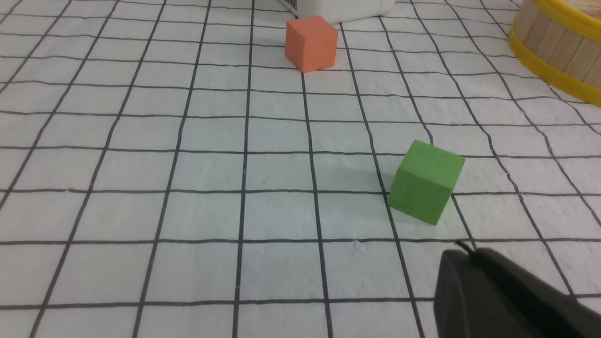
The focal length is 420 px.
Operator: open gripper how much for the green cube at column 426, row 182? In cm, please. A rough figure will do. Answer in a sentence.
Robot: A gripper closing on the green cube at column 426, row 182 needs an opening of about 4 centimetres.
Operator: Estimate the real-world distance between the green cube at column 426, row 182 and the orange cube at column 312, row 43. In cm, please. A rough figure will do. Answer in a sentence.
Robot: The straight-line distance between the green cube at column 426, row 182 and the orange cube at column 312, row 43 is 20 centimetres.
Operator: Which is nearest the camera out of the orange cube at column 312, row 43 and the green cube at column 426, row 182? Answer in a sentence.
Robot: Between the orange cube at column 312, row 43 and the green cube at column 426, row 182, the lens is nearest to the green cube.
